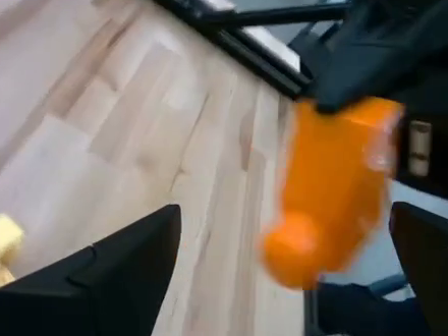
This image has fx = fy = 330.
How long is the orange block, measured along its longest visible side?
A. 28.5 cm
B. 57.2 cm
C. 7.1 cm
D. 14.2 cm

C.

To pick up the orange block, how wide is it across?
A. 7.1 cm
B. 4.1 cm

B.

